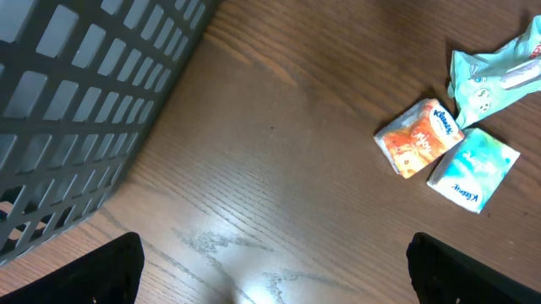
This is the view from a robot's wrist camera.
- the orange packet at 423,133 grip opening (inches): 3.0
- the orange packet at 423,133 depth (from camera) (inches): 10.7
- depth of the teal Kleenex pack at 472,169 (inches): 10.7
